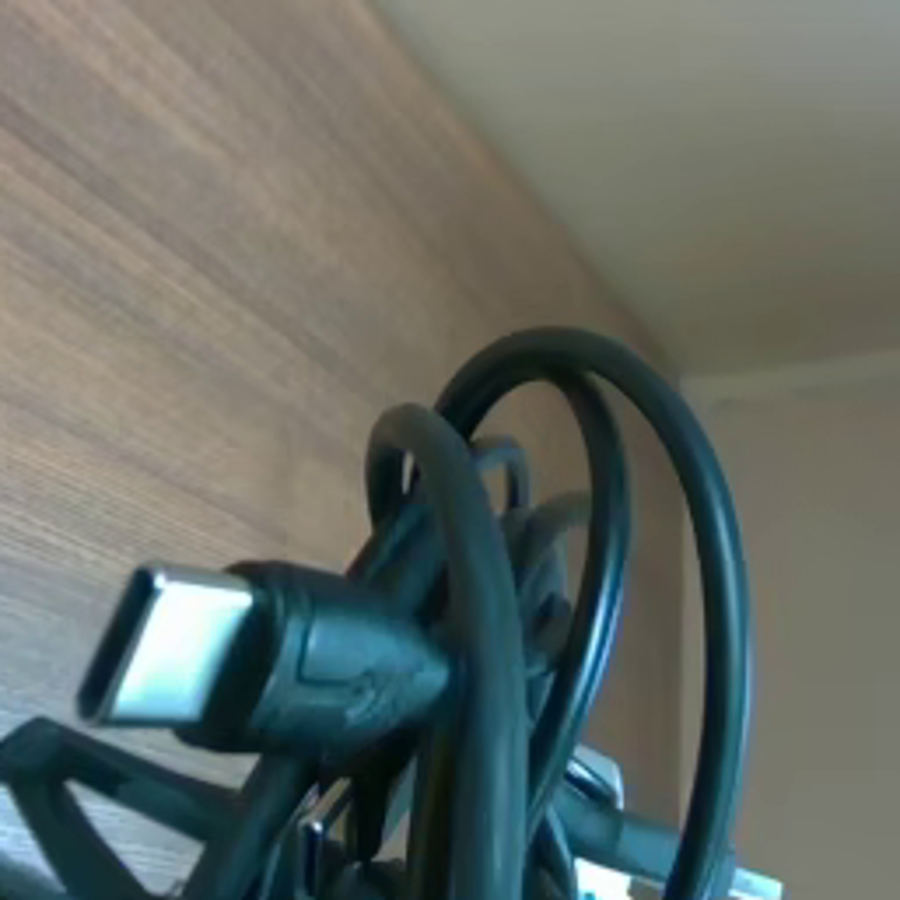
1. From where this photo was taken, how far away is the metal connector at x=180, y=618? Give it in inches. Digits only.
3.5
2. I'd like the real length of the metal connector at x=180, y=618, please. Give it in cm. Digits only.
1.3
